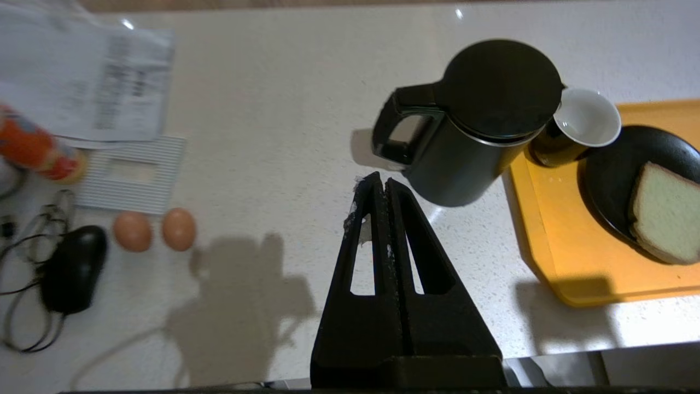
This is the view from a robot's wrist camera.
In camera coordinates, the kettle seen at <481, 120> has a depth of 0.36 m.
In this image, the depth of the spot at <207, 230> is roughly 0.51 m.
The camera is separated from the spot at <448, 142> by 0.40 m.
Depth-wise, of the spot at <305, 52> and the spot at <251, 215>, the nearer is the spot at <251, 215>.
